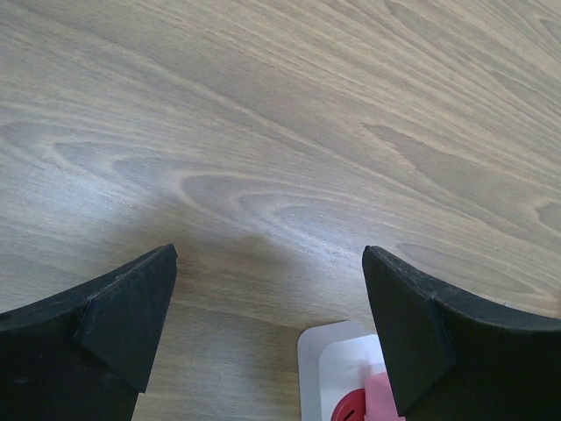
Q1. Give me the depth of the spot at 546,167. In cm, please. No need to be exact. Number only.
A1. 31

Q2. distance from the spot at 294,24 to the spot at 546,167, in cm? No need to be exact. Number only.
A2. 26

Q3. If I'm looking through this camera, how far away is the spot at 337,322, in cm? No need to be exact. Number only.
A3. 22

Q4. How far away does the spot at 232,170 sit from the point where this was shot, in cm? No need to be exact. Number only.
A4. 20

